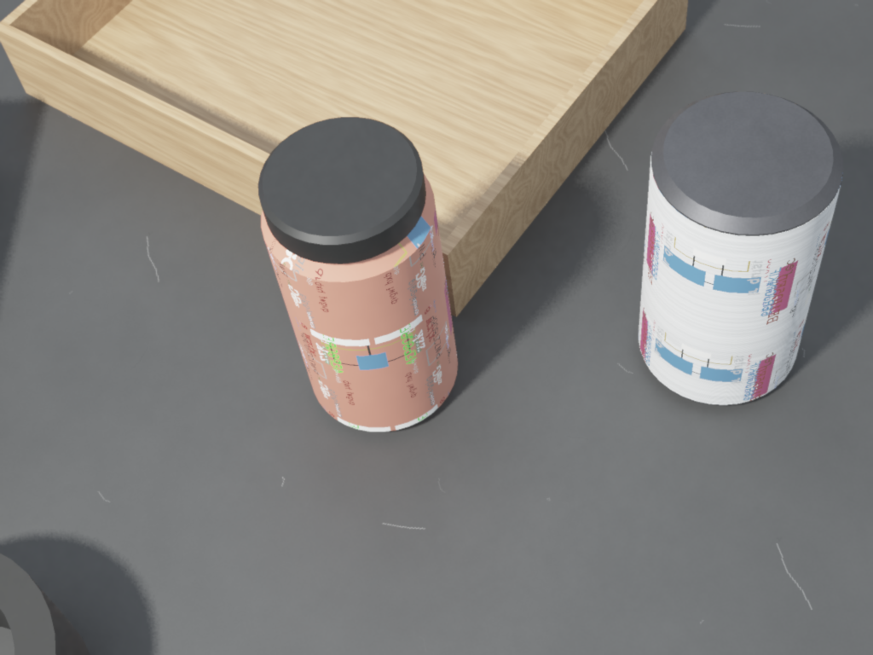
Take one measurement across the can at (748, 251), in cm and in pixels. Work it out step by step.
Real span ≈ 6.4 cm
Endpoints: (646, 225), (818, 270)
Apparent span = √((818 - 646)² + (270 - 225)²) = 178 px
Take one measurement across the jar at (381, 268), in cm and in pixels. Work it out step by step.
Real span ≈ 6.0 cm
Endpoints: (284, 299), (441, 249)
Apparent span = √((441 - 284)² + (299 - 249)²) = 165 px
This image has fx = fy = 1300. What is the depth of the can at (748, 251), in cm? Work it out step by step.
Distance from the camera = focal length × real span / apparent span = 1300 × 6.4 / 178 = 46.7 cm
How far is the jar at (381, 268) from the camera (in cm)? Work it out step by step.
Distance from the camera = focal length × real span / apparent span = 1300 × 6.0 / 165 = 47.3 cm
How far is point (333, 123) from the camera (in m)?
0.464
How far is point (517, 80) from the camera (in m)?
0.645
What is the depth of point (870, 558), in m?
0.494
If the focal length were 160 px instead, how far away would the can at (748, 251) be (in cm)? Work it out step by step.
Distance from the camera = focal length × real span / apparent span = 160 × 6.4 / 178 = 5.8 cm
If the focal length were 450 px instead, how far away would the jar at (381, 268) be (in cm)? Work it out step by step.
Distance from the camera = focal length × real span / apparent span = 450 × 6.0 / 165 = 16.4 cm
